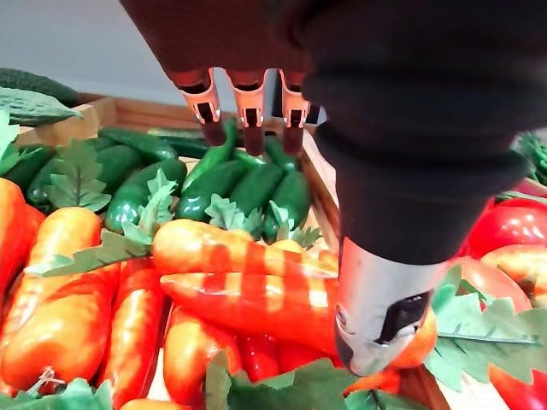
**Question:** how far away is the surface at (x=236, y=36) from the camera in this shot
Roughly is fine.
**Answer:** ~0.07 meters

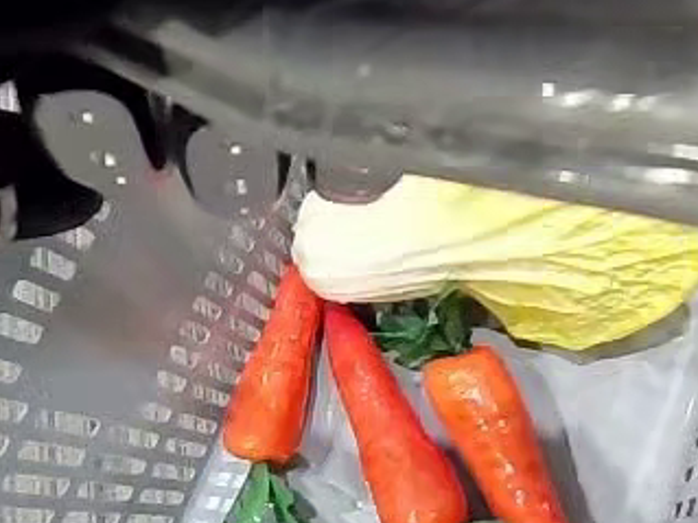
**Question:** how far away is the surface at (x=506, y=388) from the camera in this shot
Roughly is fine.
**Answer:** ~0.31 meters

